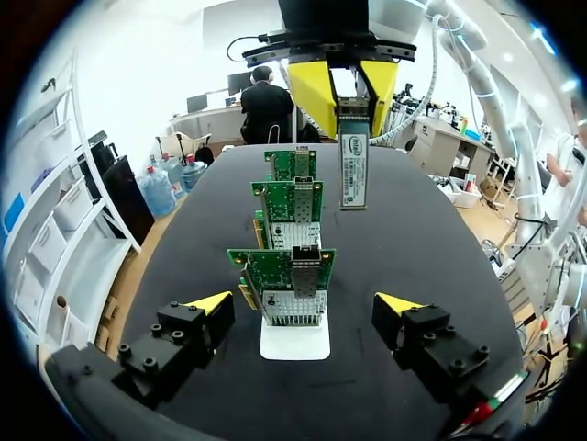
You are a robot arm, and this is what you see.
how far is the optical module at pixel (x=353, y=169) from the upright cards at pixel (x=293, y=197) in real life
About 0.10 meters
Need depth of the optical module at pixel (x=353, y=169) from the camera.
About 0.09 meters
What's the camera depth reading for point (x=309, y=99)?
About 0.07 meters
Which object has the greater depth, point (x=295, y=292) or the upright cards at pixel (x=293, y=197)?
The upright cards at pixel (x=293, y=197)
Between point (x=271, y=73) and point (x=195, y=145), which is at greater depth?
Point (x=195, y=145)
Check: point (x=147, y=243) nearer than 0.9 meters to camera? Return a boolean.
False
